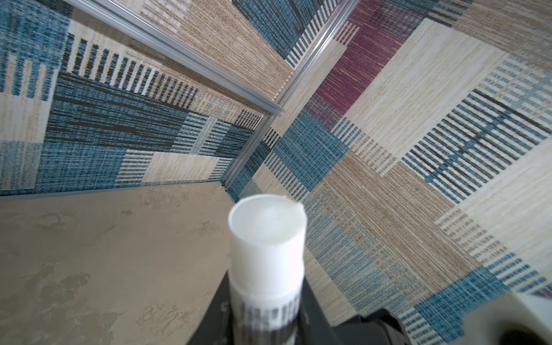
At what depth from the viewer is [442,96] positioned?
493 mm

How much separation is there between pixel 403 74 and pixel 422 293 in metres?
0.558

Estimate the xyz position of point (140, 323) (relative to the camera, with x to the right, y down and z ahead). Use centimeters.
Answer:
(-22.3, 26.5, 34.9)

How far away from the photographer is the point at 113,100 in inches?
15.68

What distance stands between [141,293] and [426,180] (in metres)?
0.712

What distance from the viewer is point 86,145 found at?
1.372 feet

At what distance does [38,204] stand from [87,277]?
173 millimetres

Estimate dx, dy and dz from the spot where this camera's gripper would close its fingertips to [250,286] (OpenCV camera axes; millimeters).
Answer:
(-4, -18, -37)

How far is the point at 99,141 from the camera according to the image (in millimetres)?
433

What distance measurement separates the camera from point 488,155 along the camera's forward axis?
0.450 metres

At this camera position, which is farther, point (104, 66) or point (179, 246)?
point (179, 246)

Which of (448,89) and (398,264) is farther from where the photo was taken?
(398,264)

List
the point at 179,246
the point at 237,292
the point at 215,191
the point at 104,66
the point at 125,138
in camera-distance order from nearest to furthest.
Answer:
the point at 237,292, the point at 104,66, the point at 125,138, the point at 179,246, the point at 215,191

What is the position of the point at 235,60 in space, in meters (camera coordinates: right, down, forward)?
(-0.077, -0.260, 0.507)

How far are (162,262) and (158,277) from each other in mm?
33

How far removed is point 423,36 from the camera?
514 mm

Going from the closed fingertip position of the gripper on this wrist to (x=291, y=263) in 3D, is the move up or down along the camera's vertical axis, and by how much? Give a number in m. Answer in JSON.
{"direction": "up", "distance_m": 0.024}

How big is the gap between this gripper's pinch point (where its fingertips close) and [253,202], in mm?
49

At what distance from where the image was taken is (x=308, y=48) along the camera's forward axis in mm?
647

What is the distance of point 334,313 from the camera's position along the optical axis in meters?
0.638

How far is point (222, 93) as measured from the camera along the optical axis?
562 millimetres

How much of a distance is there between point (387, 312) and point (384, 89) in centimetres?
58.7

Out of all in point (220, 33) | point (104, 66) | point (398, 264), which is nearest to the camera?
point (104, 66)

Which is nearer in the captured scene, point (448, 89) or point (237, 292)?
point (237, 292)

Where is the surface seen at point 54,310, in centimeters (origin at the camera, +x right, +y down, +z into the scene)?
(-32.3, 20.8, 29.7)

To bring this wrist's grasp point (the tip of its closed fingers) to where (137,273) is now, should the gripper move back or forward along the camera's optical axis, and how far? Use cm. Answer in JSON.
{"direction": "forward", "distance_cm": 30.6}

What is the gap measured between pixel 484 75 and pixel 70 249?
0.947 m
